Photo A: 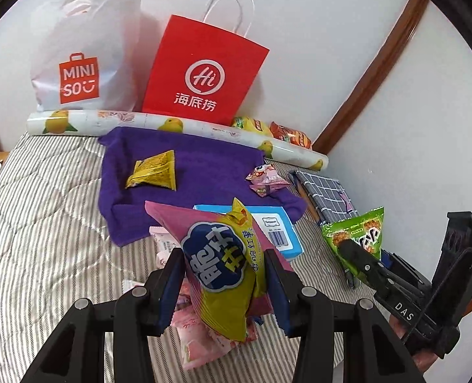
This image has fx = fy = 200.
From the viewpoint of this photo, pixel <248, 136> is 48 cm away.
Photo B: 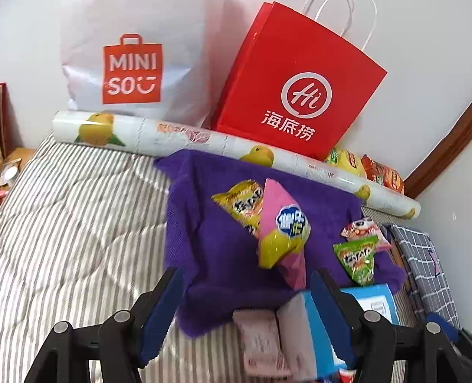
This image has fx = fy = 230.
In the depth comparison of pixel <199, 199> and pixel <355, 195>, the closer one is pixel <199, 199>.
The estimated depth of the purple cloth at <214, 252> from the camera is 26 cm.
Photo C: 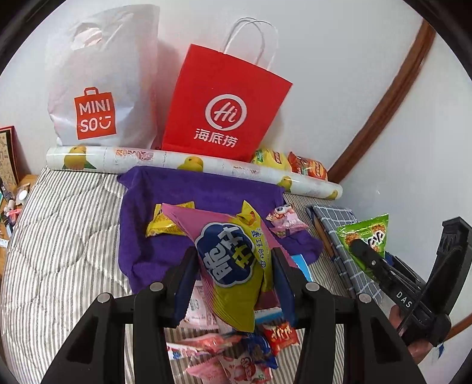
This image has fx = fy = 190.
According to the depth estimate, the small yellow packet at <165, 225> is 26 cm from the camera.
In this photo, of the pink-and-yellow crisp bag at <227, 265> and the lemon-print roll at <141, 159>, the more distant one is the lemon-print roll.
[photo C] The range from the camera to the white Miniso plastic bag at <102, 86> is 21 cm.
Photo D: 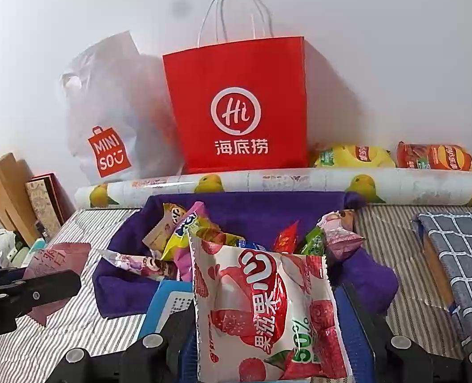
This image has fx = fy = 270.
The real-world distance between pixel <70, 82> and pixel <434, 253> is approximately 65 cm.
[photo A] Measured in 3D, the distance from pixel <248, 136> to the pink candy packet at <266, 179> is 15 cm.
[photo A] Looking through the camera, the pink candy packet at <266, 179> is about 39 cm away.
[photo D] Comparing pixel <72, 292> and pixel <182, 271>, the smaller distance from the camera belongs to pixel <72, 292>.
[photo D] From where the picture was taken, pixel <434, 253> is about 28 cm away.
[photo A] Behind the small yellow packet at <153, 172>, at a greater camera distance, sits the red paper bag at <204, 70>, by 8 cm.
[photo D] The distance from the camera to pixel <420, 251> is 31 cm.
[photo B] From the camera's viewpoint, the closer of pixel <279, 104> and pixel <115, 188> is pixel <115, 188>.
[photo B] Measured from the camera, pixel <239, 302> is 19 cm away.
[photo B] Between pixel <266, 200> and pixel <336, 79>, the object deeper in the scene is pixel <336, 79>.
